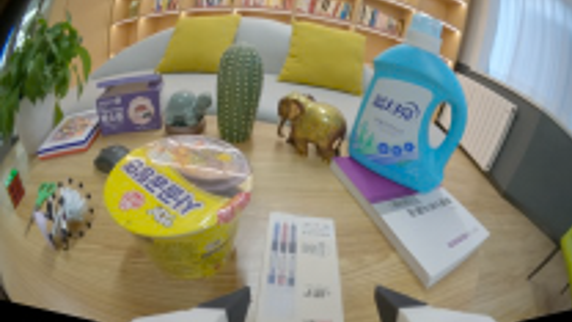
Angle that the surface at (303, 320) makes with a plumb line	89 deg
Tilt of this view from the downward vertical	58 deg
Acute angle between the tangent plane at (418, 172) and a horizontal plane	74 deg
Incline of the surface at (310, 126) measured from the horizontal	75 deg
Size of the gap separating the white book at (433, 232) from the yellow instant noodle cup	17.8 centimetres
